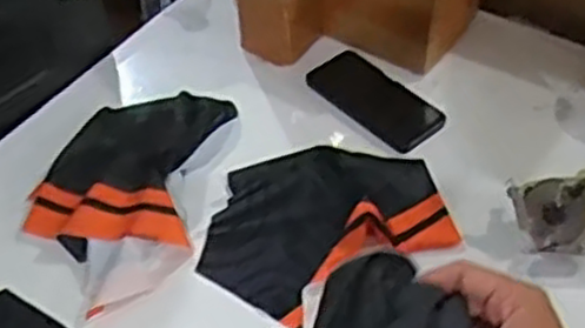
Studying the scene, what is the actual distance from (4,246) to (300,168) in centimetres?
30.8

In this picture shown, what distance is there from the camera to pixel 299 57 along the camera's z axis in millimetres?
1070

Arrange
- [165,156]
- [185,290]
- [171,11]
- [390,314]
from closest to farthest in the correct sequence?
[390,314]
[185,290]
[165,156]
[171,11]

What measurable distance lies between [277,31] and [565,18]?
0.418 m

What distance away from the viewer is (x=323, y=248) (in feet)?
2.773

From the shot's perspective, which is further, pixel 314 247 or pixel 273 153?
pixel 273 153

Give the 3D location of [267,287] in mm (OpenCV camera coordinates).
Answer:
(-24, 118, 815)

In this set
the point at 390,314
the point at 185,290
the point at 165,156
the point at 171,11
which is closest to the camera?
the point at 390,314

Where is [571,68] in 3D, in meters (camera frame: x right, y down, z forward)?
(0.345, -0.118, 1.032)

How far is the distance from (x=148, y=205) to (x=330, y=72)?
291mm

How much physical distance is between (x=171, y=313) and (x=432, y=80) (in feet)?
1.386

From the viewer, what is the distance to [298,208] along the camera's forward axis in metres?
0.877

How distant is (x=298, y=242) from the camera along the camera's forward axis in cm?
85.0

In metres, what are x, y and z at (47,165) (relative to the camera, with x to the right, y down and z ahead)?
(-0.259, 0.001, 0.922)

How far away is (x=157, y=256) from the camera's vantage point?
832 mm

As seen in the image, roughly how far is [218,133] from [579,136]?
413 millimetres

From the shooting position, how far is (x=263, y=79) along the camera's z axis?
1.022 metres

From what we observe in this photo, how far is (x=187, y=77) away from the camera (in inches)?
40.35

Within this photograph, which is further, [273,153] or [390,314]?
[273,153]

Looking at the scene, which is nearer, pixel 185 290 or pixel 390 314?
pixel 390 314

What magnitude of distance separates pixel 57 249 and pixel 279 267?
217mm

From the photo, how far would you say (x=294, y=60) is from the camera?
1.061 metres

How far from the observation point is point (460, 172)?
895 millimetres
